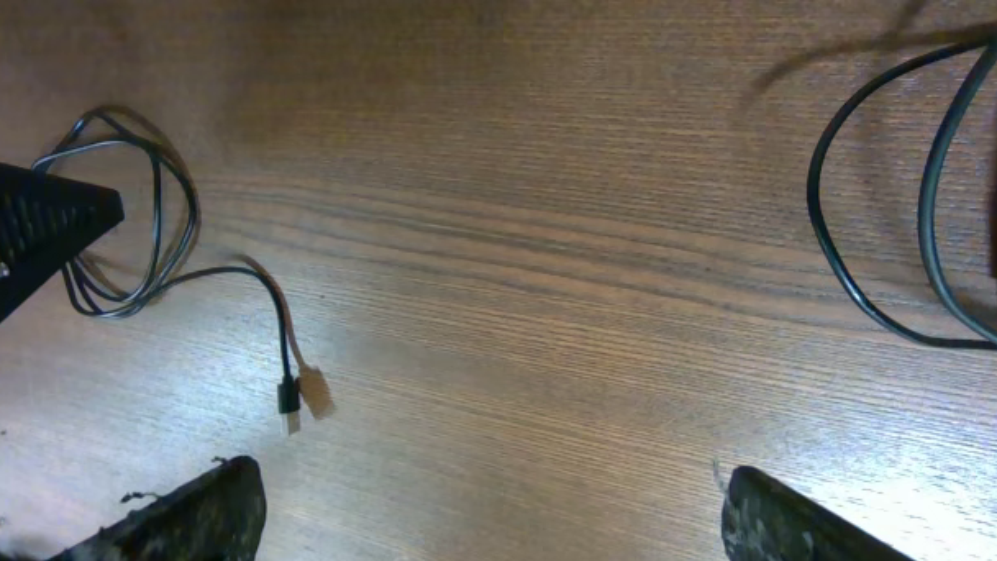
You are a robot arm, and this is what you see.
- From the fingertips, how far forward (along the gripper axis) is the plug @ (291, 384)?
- 184 mm more.
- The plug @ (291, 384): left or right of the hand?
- Confirmed: left.
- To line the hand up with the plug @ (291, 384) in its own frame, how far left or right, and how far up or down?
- Move the gripper 121 mm to the left and 104 mm down.
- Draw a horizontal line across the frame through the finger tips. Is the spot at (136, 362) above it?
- Yes.
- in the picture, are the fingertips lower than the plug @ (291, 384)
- Yes.
